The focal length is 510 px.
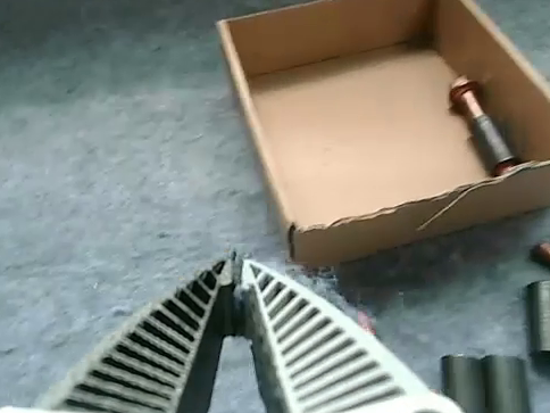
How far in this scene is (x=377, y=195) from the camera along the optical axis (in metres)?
0.292

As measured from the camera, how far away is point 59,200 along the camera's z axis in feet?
1.011

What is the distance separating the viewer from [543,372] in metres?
0.235

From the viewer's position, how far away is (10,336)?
0.867ft

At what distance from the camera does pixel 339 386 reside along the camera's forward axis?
3.43 inches

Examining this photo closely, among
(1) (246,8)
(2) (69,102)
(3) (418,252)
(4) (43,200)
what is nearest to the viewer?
(3) (418,252)

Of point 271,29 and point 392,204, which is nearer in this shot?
point 392,204

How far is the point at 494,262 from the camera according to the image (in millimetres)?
266

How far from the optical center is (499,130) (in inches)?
11.45

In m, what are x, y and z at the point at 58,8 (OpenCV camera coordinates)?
(-0.176, -0.161, 0.411)

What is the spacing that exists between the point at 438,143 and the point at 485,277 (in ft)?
0.284

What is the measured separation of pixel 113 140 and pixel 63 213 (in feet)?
0.191

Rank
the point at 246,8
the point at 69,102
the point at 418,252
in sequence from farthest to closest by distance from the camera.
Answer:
the point at 246,8 > the point at 69,102 > the point at 418,252

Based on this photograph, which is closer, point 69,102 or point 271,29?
point 271,29

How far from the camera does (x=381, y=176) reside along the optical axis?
29.8 centimetres

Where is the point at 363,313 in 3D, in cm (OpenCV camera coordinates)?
(4.3, 5.2, 25.5)

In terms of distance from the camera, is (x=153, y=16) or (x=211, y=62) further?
(x=153, y=16)

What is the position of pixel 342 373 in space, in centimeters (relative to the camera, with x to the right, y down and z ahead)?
(1.2, 2.9, 9.0)

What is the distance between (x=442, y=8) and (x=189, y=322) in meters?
0.295

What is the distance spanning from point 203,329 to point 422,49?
0.306 m

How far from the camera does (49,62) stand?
37.7 centimetres

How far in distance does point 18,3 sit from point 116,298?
0.956ft

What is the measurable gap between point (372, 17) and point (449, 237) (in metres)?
0.154
